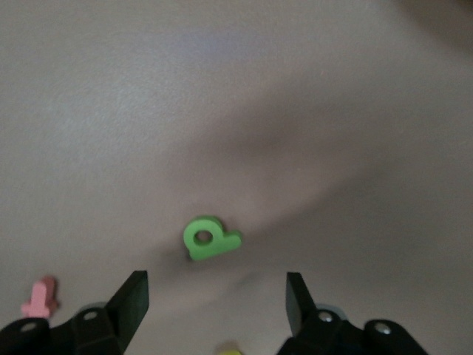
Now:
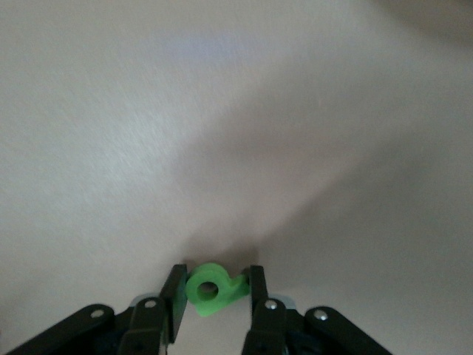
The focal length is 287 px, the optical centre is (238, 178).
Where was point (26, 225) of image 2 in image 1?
[24, 140]
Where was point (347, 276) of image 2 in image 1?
[317, 235]
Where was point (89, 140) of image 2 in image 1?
[100, 66]
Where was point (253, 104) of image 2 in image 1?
[263, 62]
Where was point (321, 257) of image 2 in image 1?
[297, 213]
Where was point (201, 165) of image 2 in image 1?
[205, 110]
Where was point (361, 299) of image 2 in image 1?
[325, 256]
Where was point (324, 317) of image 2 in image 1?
on the gripper
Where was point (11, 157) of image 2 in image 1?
[17, 69]
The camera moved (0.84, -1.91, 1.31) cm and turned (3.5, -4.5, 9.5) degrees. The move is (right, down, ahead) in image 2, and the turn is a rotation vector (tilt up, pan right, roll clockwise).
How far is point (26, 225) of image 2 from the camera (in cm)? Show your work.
Same point in image 1: (24, 140)
Lens distortion: small
Corrected for the turn = (24, 140) rotated by (-3.5, 4.5, -9.5) degrees = (56, 191)
Parallax in y = 191 − 225 = -34 px
Pixels from centre = 191 − 178 = 13 px
Depth = (focal length × move down − pixels from centre × move ahead) ÷ parallax = (287 × (-1.91) − 13 × 1.31) ÷ (-34) = (-548.17 − 17.03) ÷ (-34) = -565.2 ÷ (-34) = 16.6 cm
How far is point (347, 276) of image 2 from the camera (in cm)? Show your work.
Same point in image 1: (317, 235)
Lens distortion: small
Corrected for the turn = (317, 235) rotated by (-3.5, 4.5, -9.5) degrees = (353, 239)
Parallax in y = 239 − 276 = -37 px
Pixels from centre = 239 − 178 = 61 px
Depth = (focal length × move down − pixels from centre × move ahead) ÷ parallax = (287 × (-1.91) − 61 × 1.31) ÷ (-37) = (-548.17 − 79.91) ÷ (-37) = -628.08 ÷ (-37) = 17.0 cm
